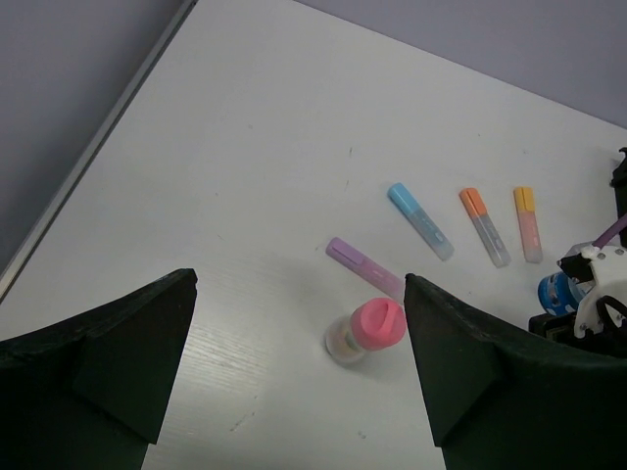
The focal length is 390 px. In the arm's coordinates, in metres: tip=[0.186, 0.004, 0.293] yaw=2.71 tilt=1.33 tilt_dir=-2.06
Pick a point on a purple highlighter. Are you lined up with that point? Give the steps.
Purple highlighter: at (351, 258)
Going straight down, the gripper lands at: (246, 366)
Error right in the image ≈ 0.112 m
Error up in the image ≈ 0.124 m
Image right, in the arm's axes = (cos(yaw), sin(yaw)) = (cos(2.71), sin(2.71)) = (-0.908, 0.418)
Image up, in the arm's axes = (-sin(yaw), cos(yaw)) = (-0.418, -0.908)
Move = error right * image right + error up * image up = 0.112 * (-0.908, 0.418) + 0.124 * (-0.418, -0.908) = (-0.154, -0.066) m
Goal = tip + move = (0.186, 0.004) + (-0.154, -0.066) = (0.032, -0.062) m
Distance to move = sqrt((-0.154)^2 + (-0.066)^2) = 0.168 m
Lined up (within 0.02 m)? 0.168 >= 0.02, so no
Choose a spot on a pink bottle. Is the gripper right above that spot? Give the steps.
Pink bottle: at (375, 327)
Going straight down, the gripper lands at: (246, 366)
Error right in the image ≈ 0.095 m
Error up in the image ≈ 0.019 m
Image right, in the arm's axes = (cos(yaw), sin(yaw)) = (cos(2.71), sin(2.71)) = (-0.908, 0.418)
Image up, in the arm's axes = (-sin(yaw), cos(yaw)) = (-0.418, -0.908)
Move = error right * image right + error up * image up = 0.095 * (-0.908, 0.418) + 0.019 * (-0.418, -0.908) = (-0.094, 0.022) m
Goal = tip + move = (0.186, 0.004) + (-0.094, 0.022) = (0.092, 0.026) m
Distance to move = sqrt((-0.094)^2 + 0.022^2) = 0.097 m
Lined up (within 0.02 m)? 0.097 >= 0.02, so no
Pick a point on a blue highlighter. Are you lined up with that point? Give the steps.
Blue highlighter: at (399, 195)
Going straight down, the gripper lands at: (246, 366)
Error right in the image ≈ 0.182 m
Error up in the image ≈ 0.220 m
Image right, in the arm's axes = (cos(yaw), sin(yaw)) = (cos(2.71), sin(2.71)) = (-0.908, 0.418)
Image up, in the arm's axes = (-sin(yaw), cos(yaw)) = (-0.418, -0.908)
Move = error right * image right + error up * image up = 0.182 * (-0.908, 0.418) + 0.220 * (-0.418, -0.908) = (-0.257, -0.124) m
Goal = tip + move = (0.186, 0.004) + (-0.257, -0.124) = (-0.071, -0.120) m
Distance to move = sqrt((-0.257)^2 + (-0.124)^2) = 0.285 m
Lined up (within 0.02 m)? 0.285 >= 0.02, so no
